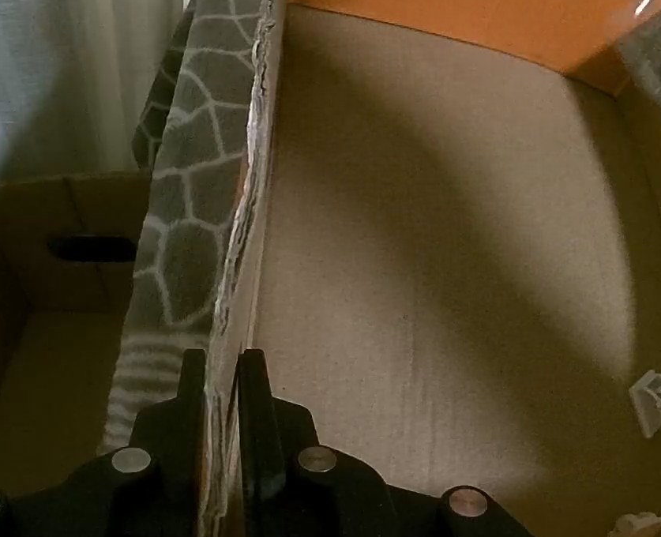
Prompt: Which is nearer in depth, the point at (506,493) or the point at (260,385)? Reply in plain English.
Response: Weighing the point at (506,493) against the point at (260,385) for camera distance, the nearer is the point at (260,385).

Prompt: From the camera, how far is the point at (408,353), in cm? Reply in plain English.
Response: The distance between the camera and the point at (408,353) comes out to 17.4 centimeters.

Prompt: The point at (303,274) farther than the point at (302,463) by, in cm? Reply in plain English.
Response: How much farther the point at (303,274) is than the point at (302,463) from the camera: 9.7 centimeters.

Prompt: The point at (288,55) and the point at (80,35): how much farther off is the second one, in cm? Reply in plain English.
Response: From the viewpoint, the point at (80,35) is farther than the point at (288,55) by approximately 5.8 centimeters.

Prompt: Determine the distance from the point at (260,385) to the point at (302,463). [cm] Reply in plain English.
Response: The point at (260,385) and the point at (302,463) are 2.6 centimeters apart.

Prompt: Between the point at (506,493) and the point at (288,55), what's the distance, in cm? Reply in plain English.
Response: The real-world distance between the point at (506,493) and the point at (288,55) is approximately 21.4 centimeters.

